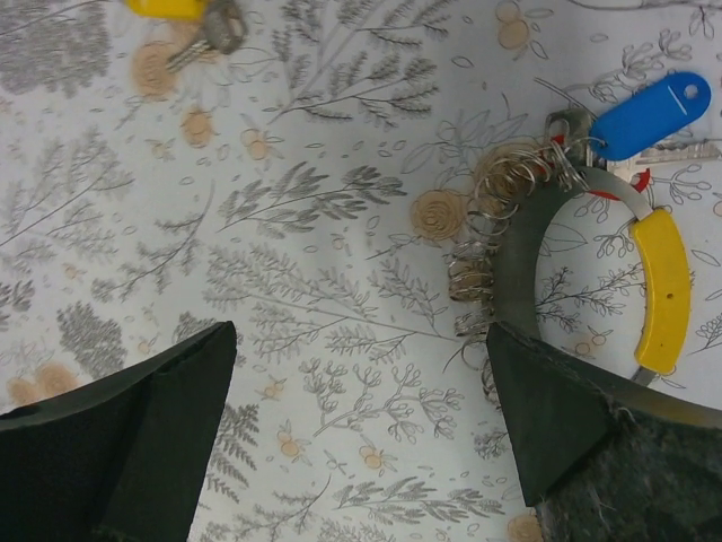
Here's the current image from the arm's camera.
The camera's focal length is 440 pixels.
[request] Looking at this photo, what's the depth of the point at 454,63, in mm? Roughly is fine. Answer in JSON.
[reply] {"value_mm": 205}
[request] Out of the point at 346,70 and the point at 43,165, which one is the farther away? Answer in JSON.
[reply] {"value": "point at 43,165"}
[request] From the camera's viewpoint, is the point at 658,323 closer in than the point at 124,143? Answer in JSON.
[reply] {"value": true}
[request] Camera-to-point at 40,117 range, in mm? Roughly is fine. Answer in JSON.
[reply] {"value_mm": 272}
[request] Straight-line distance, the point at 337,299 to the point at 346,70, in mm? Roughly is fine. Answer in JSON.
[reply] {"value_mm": 122}
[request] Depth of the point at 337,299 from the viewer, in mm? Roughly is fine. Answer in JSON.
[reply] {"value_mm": 255}
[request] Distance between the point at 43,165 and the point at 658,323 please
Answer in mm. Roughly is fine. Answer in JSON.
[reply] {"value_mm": 369}
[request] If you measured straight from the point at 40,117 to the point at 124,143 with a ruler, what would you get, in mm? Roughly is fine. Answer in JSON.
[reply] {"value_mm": 63}
